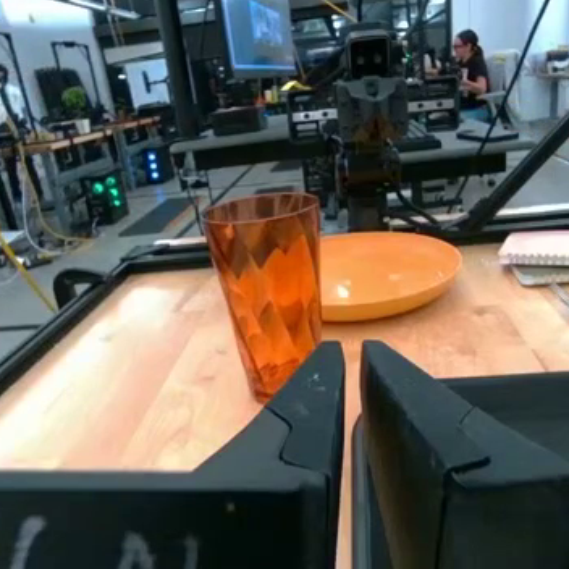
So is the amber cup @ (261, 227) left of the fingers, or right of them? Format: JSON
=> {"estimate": "left"}
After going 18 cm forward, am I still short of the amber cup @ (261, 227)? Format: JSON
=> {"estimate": true}
